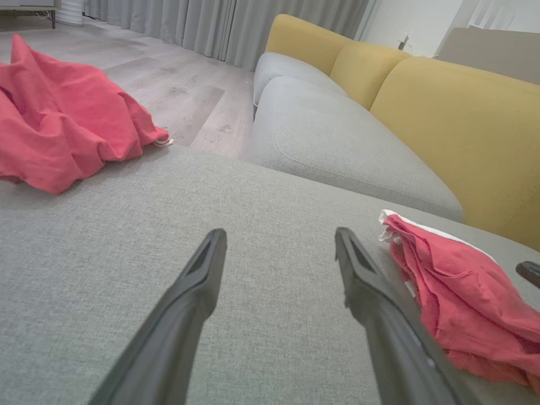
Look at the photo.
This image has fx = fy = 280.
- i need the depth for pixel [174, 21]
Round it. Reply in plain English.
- About 11 feet.
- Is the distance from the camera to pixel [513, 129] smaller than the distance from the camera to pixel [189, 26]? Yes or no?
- yes
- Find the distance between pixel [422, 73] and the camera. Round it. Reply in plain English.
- The depth is 4 feet.
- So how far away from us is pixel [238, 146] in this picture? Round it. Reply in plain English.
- Somewhere near 5 feet.
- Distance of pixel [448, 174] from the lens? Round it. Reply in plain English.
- About 3 feet from the camera.
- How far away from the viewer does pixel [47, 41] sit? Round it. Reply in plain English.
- 6 feet from the camera.
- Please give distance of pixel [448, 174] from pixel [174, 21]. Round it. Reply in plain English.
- They're about 12 feet apart.
